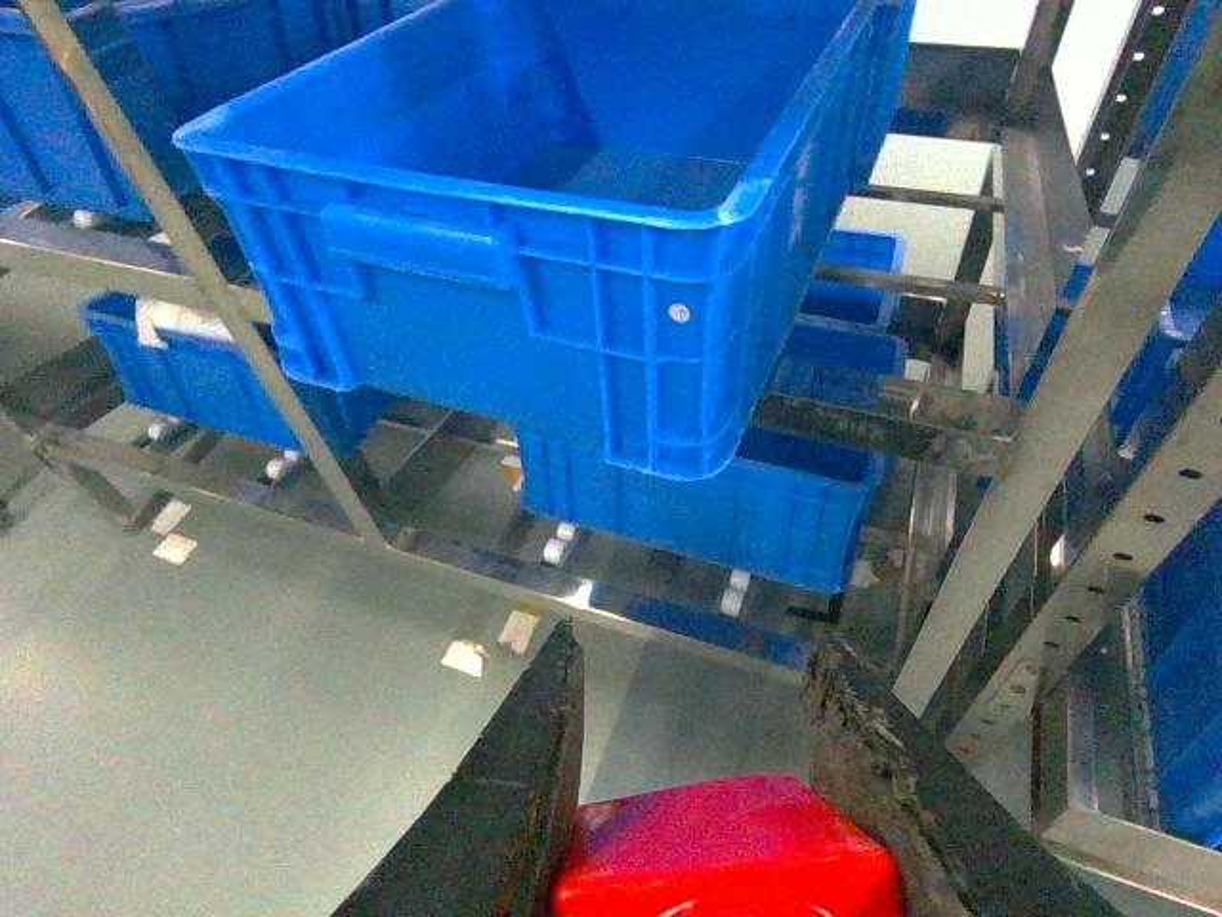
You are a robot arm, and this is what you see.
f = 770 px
> what depth is the handle @ <384, 239> at
Measure in metres. Just the number.
0.38
> Could a parallel gripper set to 0.017 metres close around the handle @ <384, 239>? Return a boolean.
False
> Which is nearest the camera out of the dark blue ribbed crate @ <783, 514> and the red block?
red block
